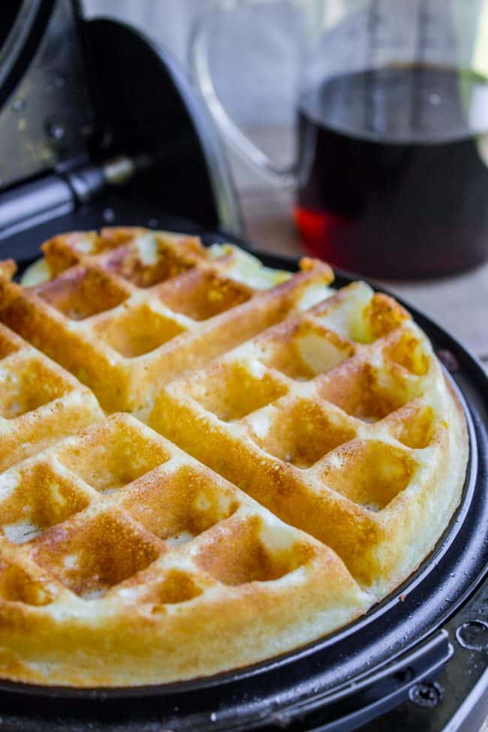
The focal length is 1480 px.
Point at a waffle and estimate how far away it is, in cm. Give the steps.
Position in the image: (333, 431)
Edge pixels: (221, 359), (453, 507)
Size in pixels = √((453 - 221)² + (507 - 359)²) = 275 px
Real size ≈ 7.8 cm
Distance = focal length · real size / size in pixels = 1480 · 7.8 / 275 = 42.0 cm
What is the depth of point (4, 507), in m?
0.390
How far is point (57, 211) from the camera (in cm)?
52.9
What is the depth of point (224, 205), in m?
0.546
